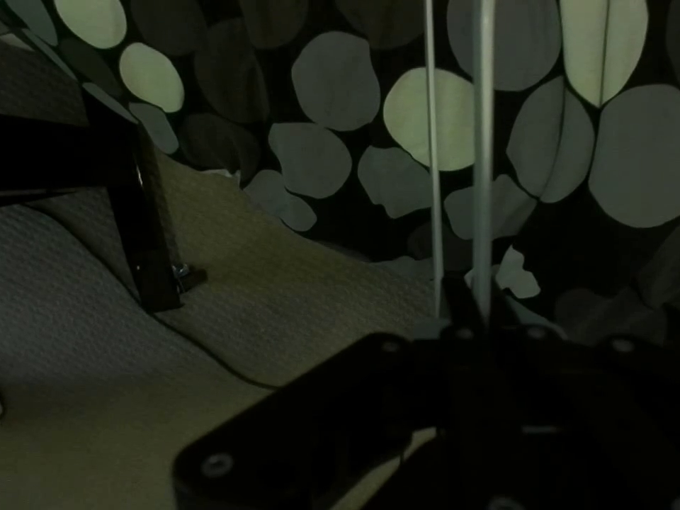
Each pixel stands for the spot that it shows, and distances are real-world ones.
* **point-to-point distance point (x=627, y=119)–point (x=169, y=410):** 47 in
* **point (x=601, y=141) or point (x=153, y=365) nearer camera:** point (x=601, y=141)
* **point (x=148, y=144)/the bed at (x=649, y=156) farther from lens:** point (x=148, y=144)
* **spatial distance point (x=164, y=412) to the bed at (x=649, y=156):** 48 in
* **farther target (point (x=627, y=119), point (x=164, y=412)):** point (x=164, y=412)
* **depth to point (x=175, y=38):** 16 in
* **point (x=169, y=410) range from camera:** 50 in
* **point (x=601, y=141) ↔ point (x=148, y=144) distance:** 40 in
